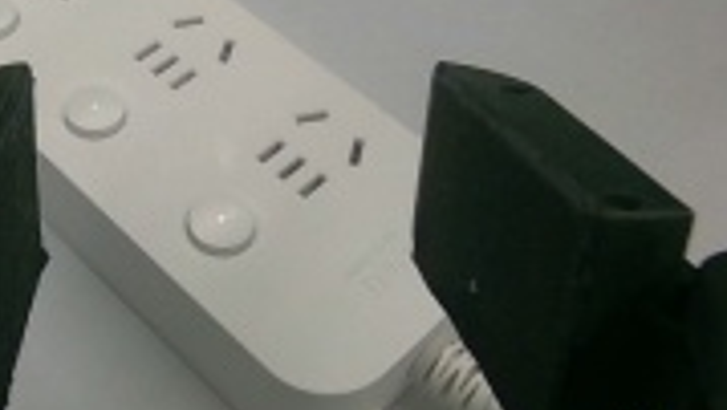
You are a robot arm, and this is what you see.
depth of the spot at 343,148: 0.21 metres.
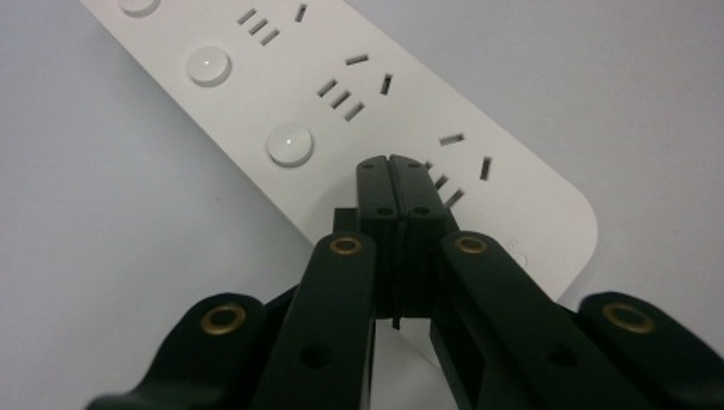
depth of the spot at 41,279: 0.14 metres.
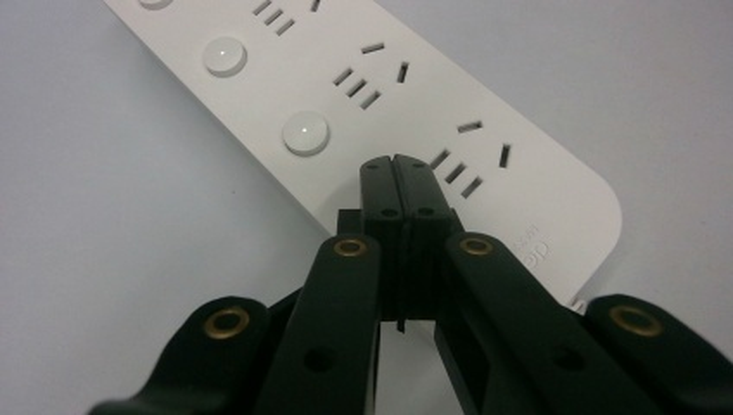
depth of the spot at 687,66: 0.15 metres.
